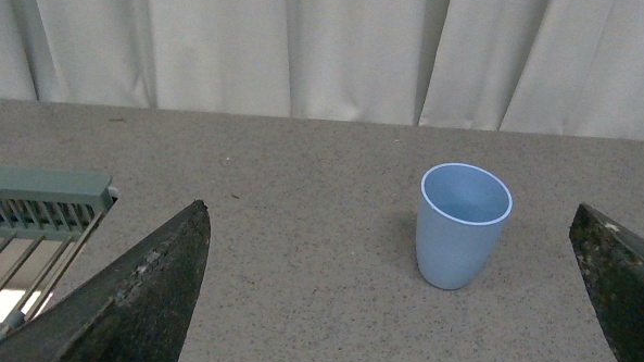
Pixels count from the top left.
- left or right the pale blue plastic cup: right
